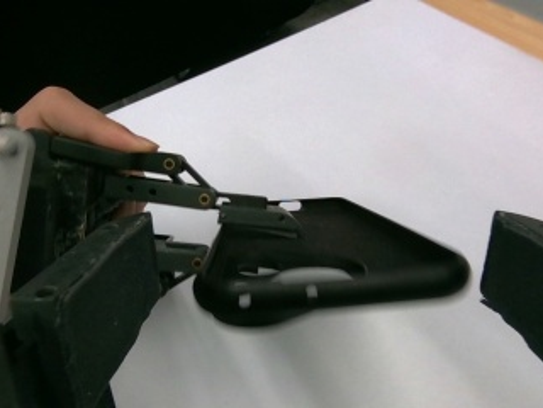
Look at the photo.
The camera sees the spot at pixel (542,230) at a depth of 7.7 centimeters.
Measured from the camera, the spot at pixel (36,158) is 15.3 centimeters away.
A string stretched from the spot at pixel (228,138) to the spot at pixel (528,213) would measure 27.6 centimeters.
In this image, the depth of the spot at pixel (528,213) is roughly 27.9 centimeters.
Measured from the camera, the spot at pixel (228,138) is 38.0 centimeters away.
